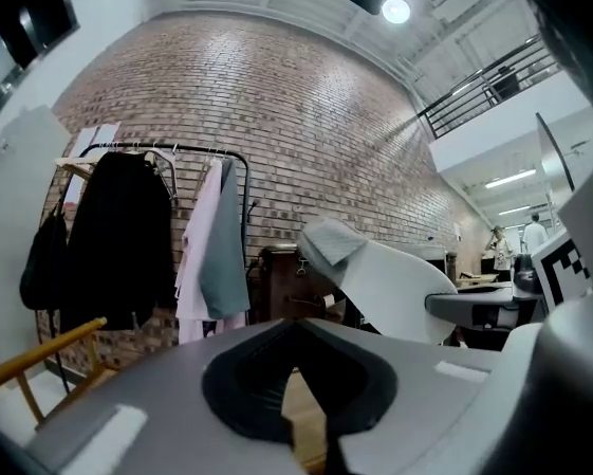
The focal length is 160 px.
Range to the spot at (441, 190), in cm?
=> 212.2 centimetres
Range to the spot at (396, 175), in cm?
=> 158.6 centimetres
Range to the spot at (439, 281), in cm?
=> 15.3 centimetres
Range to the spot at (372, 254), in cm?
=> 22.6 centimetres
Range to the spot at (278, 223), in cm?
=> 97.7 centimetres
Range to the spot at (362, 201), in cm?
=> 127.8 centimetres
